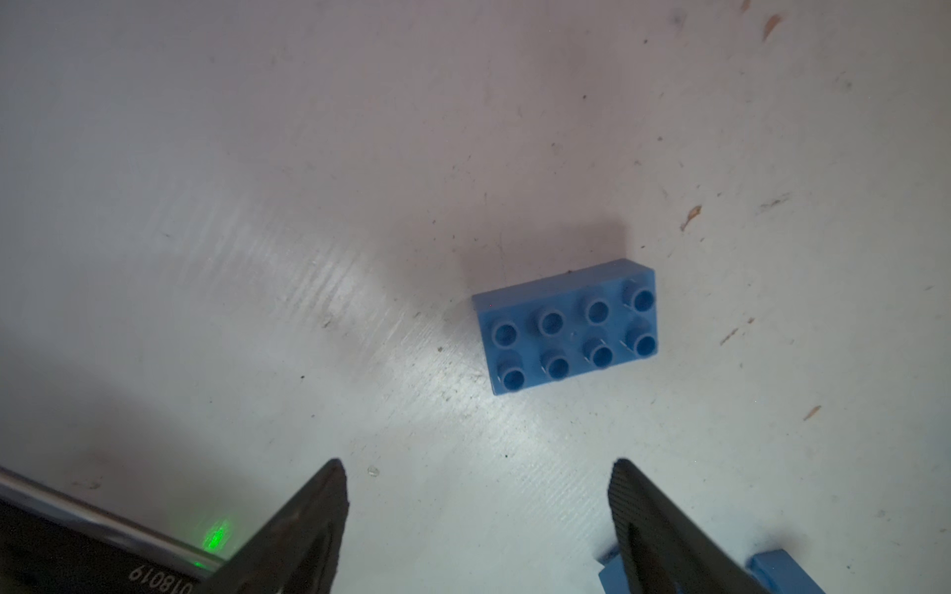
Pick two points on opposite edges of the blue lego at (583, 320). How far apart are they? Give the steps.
True size ≈ 6.1 cm
Opposite edges: (484, 345), (655, 303)
Apparent size = √((655 - 484)² + (345 - 303)²) = 176 px
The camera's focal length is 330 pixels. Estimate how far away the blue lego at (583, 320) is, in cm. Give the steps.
Distance from the camera = focal length × true size / apparent size = 330 × 6.1 / 176 = 11.4 cm
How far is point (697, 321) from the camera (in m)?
0.145
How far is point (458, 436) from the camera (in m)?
0.147
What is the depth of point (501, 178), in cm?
12.0
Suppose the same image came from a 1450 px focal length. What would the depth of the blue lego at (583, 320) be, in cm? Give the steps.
Distance from the camera = focal length × true size / apparent size = 1450 × 6.1 / 176 = 50.3 cm
